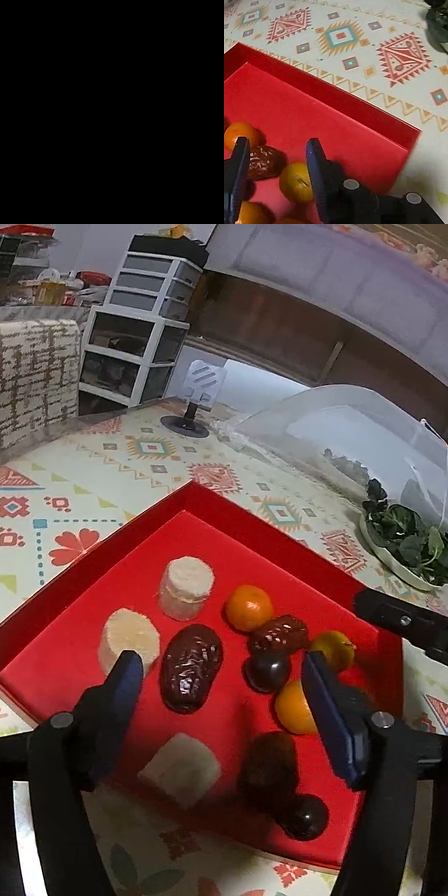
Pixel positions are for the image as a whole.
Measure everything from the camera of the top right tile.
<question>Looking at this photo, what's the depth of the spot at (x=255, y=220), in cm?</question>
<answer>13.1</answer>
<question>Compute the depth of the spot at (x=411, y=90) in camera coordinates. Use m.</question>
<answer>0.223</answer>
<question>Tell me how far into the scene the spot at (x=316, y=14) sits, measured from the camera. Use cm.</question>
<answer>31.9</answer>
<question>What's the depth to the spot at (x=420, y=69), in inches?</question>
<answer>9.4</answer>
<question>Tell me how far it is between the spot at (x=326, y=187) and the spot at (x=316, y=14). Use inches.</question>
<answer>11.9</answer>
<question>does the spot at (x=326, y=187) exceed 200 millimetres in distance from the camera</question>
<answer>Nope</answer>
